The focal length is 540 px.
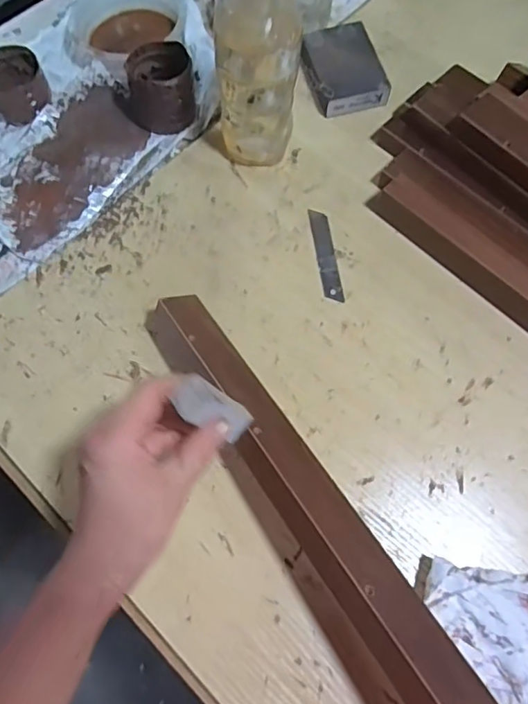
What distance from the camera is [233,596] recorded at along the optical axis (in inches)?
16.15

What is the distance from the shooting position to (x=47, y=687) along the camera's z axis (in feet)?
0.95

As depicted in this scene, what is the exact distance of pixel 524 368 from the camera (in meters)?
0.47

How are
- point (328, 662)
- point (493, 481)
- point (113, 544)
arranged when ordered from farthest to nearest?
point (493, 481) > point (328, 662) > point (113, 544)

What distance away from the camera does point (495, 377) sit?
0.47 metres

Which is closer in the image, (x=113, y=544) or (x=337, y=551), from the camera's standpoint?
(x=113, y=544)

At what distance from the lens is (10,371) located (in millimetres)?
477

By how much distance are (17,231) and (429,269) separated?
0.41 meters

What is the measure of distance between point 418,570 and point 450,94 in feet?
1.41

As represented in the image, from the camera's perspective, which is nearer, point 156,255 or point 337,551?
point 337,551

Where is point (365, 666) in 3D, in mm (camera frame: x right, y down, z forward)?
(73, 227, 387)

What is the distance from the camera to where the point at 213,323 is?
0.46 m

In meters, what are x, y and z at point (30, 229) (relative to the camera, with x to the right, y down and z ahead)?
(-0.236, -0.124, 0.545)

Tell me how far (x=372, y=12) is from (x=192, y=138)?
265mm

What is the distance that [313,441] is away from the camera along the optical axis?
44.9 cm

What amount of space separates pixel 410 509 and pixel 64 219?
1.409 feet

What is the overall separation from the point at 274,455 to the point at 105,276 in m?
0.25

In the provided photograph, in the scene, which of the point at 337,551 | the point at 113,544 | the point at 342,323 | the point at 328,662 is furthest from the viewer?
the point at 342,323

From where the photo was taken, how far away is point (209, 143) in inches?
22.23

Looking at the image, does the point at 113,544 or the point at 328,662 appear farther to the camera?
the point at 328,662

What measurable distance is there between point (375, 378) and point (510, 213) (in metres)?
0.20

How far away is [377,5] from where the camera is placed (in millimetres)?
636

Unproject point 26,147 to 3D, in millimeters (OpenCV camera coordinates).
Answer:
(-253, -218, 573)
